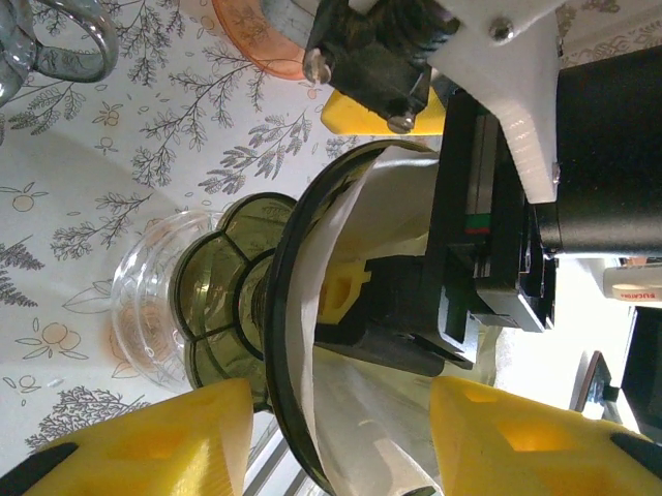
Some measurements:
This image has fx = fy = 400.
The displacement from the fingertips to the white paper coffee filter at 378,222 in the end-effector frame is one centimetre to the right, two centimetres up and five centimetres forward.
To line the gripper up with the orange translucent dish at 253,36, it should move six centimetres to the left and eight centimetres up.
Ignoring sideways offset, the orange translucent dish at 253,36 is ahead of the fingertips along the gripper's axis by twenty-five centimetres.
